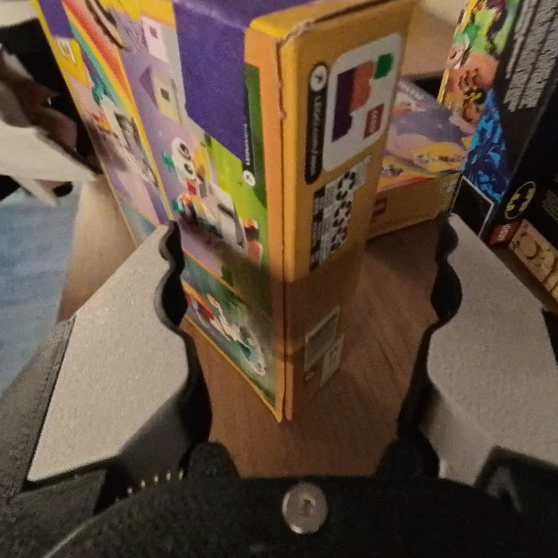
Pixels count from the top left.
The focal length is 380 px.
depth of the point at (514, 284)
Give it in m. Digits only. 0.091
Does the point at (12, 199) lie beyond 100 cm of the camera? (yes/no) yes
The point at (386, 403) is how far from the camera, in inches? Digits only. 8.4
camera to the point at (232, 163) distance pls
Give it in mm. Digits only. 103
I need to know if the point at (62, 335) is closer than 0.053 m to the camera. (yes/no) no
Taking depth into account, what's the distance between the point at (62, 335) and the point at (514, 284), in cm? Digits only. 10.7
